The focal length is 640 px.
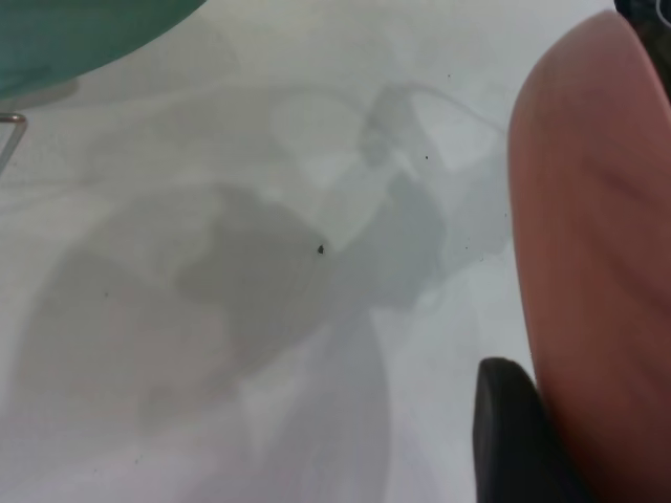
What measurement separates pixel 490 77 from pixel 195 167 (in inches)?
11.10

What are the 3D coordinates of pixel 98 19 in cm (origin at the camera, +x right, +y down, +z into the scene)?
(-8.0, -7.8, 21.1)

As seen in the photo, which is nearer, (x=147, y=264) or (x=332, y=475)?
(x=147, y=264)

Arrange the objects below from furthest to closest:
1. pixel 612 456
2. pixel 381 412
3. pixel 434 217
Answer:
pixel 434 217
pixel 381 412
pixel 612 456

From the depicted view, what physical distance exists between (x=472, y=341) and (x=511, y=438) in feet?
1.089

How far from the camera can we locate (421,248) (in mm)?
404

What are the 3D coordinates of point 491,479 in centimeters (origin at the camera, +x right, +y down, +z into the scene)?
(2.0, 3.0, 8.8)

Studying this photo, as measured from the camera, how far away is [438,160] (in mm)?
433

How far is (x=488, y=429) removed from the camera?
0.351ft

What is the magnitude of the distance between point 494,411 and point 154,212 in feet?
0.696

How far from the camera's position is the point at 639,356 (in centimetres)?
8.9

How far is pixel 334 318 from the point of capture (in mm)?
344

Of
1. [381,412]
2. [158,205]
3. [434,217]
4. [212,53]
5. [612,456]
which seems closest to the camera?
[612,456]

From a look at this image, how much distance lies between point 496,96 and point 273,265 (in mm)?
265

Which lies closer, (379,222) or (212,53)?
(212,53)

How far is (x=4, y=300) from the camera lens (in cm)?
23.6

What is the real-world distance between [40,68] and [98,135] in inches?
2.02

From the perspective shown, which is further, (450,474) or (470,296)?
(470,296)

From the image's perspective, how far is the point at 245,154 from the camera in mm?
322

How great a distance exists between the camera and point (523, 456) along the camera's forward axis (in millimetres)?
93

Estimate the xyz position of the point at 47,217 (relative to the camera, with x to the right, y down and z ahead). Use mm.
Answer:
(-115, -16, 252)

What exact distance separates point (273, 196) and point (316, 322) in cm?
6.9

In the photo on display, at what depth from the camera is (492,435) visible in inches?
3.94
